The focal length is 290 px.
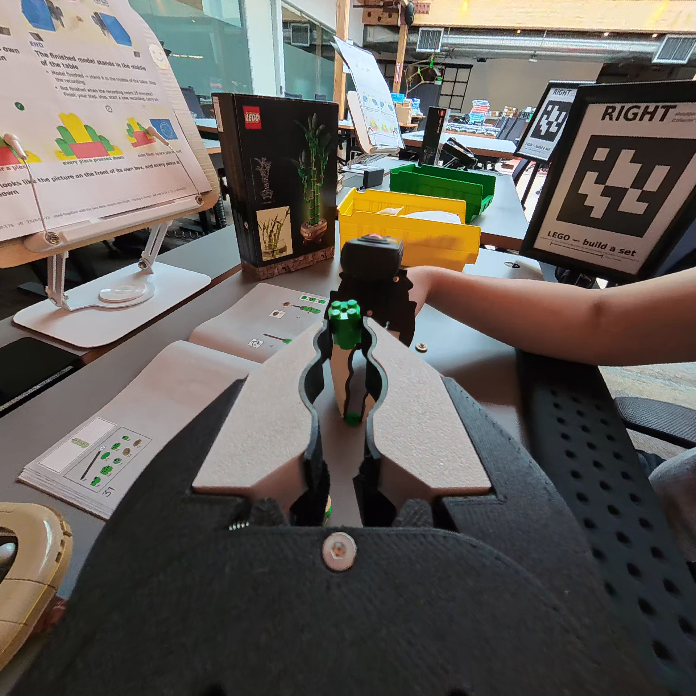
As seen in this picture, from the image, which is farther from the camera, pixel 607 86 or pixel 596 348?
pixel 607 86

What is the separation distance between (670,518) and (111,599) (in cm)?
48.8

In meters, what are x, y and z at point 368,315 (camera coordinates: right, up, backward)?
(0.020, 0.033, -0.296)

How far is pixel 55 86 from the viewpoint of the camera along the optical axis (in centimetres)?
29.6

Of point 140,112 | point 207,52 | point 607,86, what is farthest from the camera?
point 207,52

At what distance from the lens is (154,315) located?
428 millimetres

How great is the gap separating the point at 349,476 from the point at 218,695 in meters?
0.24

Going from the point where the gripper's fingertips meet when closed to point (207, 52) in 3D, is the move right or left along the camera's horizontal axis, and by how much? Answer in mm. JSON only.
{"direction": "left", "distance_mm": 2064}

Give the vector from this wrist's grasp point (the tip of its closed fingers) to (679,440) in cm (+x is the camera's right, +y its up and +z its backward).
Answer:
(51.6, -15.9, -30.1)

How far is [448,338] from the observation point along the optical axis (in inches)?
17.63

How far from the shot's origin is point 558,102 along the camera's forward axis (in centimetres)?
138.3

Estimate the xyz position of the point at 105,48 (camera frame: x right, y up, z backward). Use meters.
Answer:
(-0.276, 0.341, -0.331)

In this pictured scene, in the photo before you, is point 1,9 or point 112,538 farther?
point 1,9

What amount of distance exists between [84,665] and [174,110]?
0.56 meters

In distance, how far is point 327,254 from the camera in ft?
2.06

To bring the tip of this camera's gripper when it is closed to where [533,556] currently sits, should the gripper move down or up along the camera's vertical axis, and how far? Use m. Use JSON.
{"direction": "down", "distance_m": 0.052}

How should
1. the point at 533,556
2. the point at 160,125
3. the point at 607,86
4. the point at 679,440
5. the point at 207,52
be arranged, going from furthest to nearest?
the point at 207,52 > the point at 607,86 > the point at 679,440 > the point at 160,125 > the point at 533,556

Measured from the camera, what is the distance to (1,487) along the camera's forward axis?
0.781 feet

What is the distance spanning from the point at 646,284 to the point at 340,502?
42.6 cm

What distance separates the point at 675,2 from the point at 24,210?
27.897ft

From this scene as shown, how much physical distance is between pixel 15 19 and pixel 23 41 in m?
0.02

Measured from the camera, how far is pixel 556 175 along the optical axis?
23.65 inches

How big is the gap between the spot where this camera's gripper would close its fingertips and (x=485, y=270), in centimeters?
61.3

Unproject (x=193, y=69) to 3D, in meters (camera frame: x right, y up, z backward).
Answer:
(-2.196, 3.971, -4.157)

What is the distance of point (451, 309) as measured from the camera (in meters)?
0.39

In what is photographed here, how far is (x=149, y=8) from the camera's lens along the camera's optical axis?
3.50 metres

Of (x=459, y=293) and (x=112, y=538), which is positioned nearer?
(x=112, y=538)
